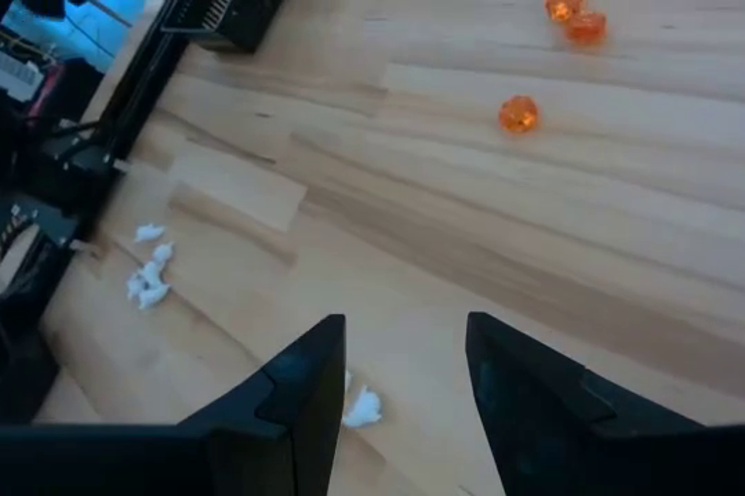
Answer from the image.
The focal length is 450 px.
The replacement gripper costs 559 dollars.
How close are the fingertips to the white trinket located at (362, 405), distance-wise, in centimetres? No need to be exact. Answer: 18 cm
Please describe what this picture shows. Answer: The picture shows a wooden surface viewed past two black gripper fingers, with several small white objects, a few faceted orange pieces, and dark equipment along the left side.
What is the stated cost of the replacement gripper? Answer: The replacement gripper costs 559 dollars.
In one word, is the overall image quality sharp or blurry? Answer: Blurry.
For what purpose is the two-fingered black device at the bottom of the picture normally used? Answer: It is normally used for grasping and holding objects.
